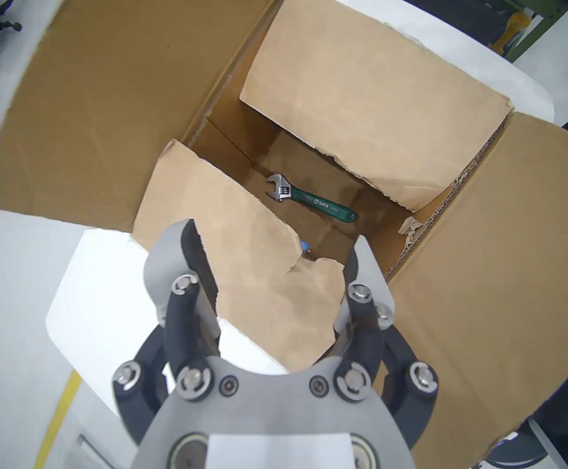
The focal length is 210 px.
Any idea how far the spot at pixel (57, 131) is from the spot at pixel (77, 381)?
1: 1.00 m
2: 1.85 m
2
Can you tell me whether the spot at pixel (57, 131) or the spot at pixel (120, 180) is closer to the camera?
1: the spot at pixel (57, 131)
2: the spot at pixel (120, 180)
1
How much distance separates the camera from the spot at pixel (333, 380)?
1: 0.06 m
2: 0.10 m
1
Check whether the distance from the camera to the spot at pixel (427, 220) is below 0.28 m.
1: No
2: Yes
2
From where the camera sits, does the spot at pixel (77, 381) lie nearer than the spot at pixel (180, 184)?
1: Yes
2: No
2
Let me know the depth of the spot at pixel (61, 114).
1: 0.07 m
2: 0.13 m
3: 0.51 m
4: 0.26 m
2
